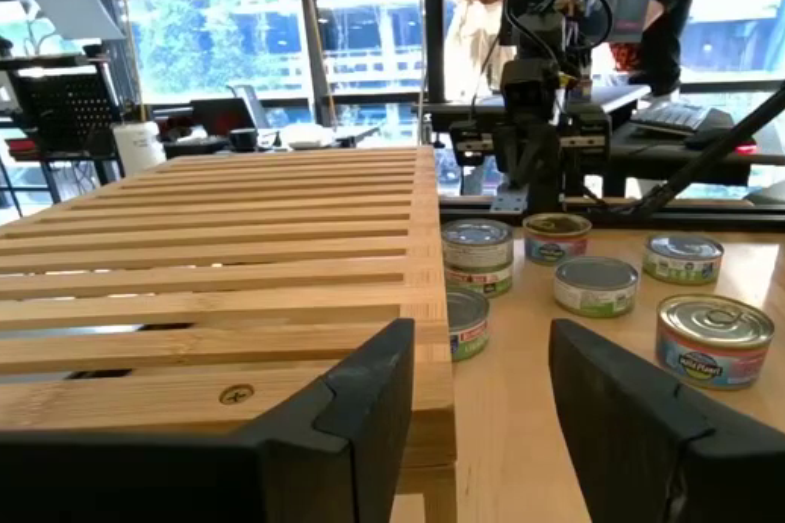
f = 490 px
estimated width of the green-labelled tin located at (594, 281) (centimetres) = 7.7
